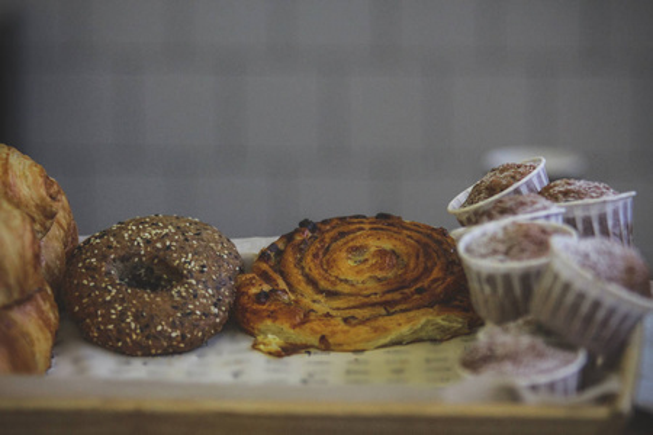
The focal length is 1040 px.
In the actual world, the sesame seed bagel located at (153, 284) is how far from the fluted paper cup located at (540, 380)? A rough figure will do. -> 291 millimeters
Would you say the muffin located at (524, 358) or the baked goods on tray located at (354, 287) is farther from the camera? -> the baked goods on tray
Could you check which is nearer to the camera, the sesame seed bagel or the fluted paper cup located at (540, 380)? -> the fluted paper cup
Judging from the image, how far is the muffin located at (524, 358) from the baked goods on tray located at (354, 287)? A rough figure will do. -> 190 millimeters
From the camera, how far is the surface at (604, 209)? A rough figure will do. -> 602 millimeters
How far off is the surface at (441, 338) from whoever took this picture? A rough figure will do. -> 647 millimeters
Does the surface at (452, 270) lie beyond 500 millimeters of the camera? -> yes
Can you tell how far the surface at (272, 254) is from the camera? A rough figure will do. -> 724 millimeters
